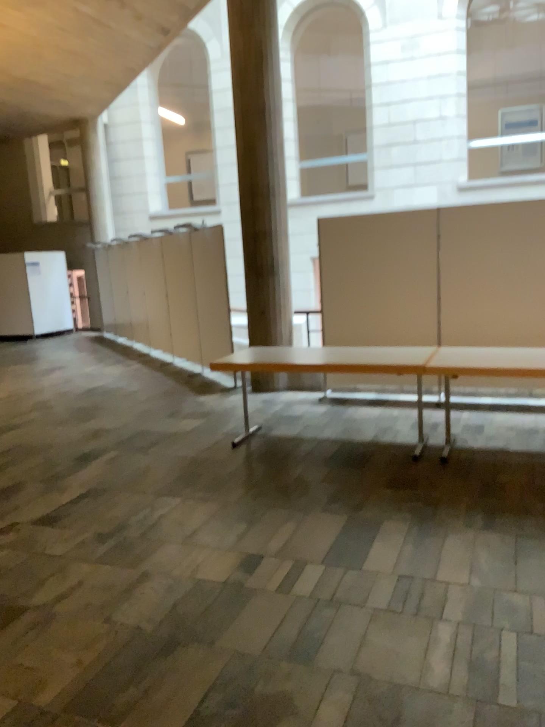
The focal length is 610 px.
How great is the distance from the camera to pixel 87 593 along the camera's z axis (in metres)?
2.90

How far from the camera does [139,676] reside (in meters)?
2.30

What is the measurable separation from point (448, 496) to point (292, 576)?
4.28 ft

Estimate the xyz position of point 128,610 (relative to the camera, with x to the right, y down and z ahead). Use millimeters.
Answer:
(-653, 1116, 2732)

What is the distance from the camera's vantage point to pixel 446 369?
432 centimetres

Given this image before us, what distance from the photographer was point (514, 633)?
7.99 ft

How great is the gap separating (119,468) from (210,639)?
2.33 m

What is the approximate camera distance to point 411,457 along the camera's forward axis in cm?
453

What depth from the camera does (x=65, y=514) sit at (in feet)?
12.6

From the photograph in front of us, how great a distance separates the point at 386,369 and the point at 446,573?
6.03ft

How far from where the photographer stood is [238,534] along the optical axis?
11.3 feet

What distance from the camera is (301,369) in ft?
15.3

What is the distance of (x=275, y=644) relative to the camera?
96.0 inches

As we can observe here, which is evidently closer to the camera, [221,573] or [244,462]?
[221,573]

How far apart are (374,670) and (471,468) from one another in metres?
2.23

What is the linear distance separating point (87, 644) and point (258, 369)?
8.47ft

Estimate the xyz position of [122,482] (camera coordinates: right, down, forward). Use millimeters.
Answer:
(-1071, 858, 4312)

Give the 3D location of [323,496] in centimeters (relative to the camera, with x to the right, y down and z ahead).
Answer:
(32, 87, 391)

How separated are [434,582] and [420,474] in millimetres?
1390
